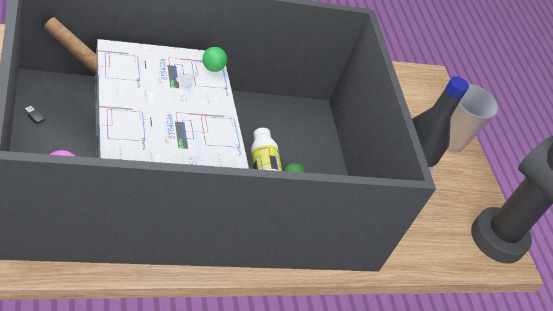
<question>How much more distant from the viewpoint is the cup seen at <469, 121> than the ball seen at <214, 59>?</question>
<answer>21.4 cm</answer>
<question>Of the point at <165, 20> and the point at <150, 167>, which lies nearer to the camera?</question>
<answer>the point at <150, 167></answer>
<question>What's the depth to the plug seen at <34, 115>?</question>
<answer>123.0 cm</answer>
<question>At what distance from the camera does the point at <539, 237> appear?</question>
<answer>264.6 cm</answer>
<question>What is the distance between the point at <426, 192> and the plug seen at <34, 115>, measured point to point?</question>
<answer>63.9 cm</answer>
